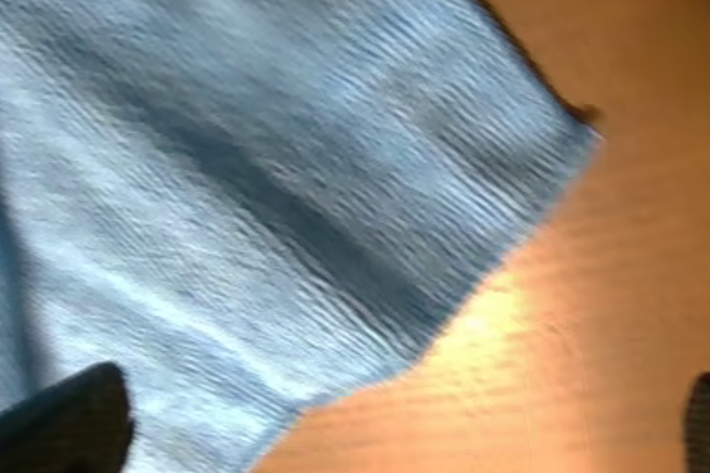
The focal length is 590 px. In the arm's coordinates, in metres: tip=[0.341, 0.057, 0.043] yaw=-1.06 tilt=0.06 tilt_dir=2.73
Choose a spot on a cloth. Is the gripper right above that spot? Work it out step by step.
Cloth: at (201, 143)
Where the gripper would land: (413, 236)
Offset right in the picture: about -0.050 m
Offset up in the picture: about 0.023 m
Picture right, in the arm's axes = (cos(yaw), sin(yaw)) = (cos(-1.06), sin(-1.06)) = (0.489, -0.872)
Picture up, in the arm's axes = (-sin(yaw), cos(yaw)) = (0.872, 0.489)
Move = offset right * picture right + offset up * picture up = -0.050 * (0.489, -0.872) + 0.023 * (0.872, 0.489) = (-0.004, 0.055) m
Target = tip + move = (0.341, 0.057) + (-0.004, 0.055) = (0.337, 0.112) m
Distance to move = sqrt((-0.004)^2 + 0.055^2) = 0.055 m
Lined up (within 0.02 m)? 0.055 >= 0.02, so no
